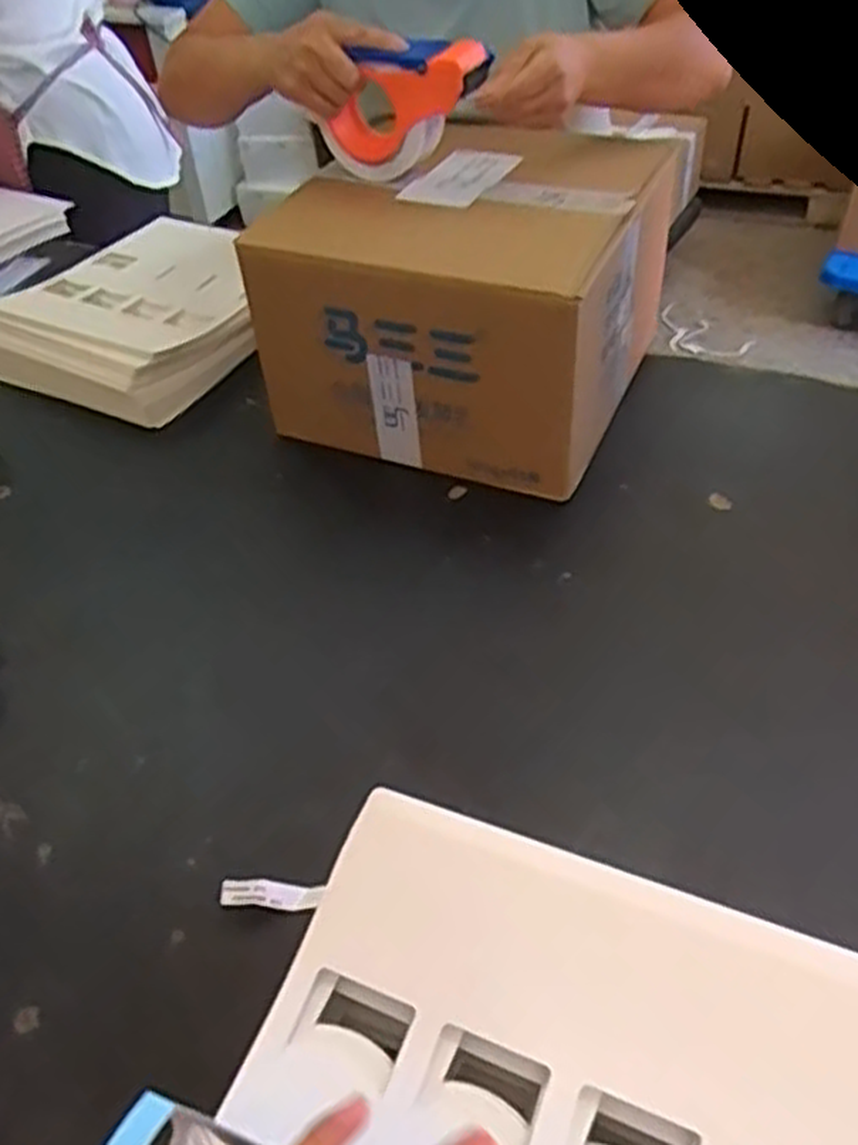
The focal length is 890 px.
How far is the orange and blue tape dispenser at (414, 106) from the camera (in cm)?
82.0
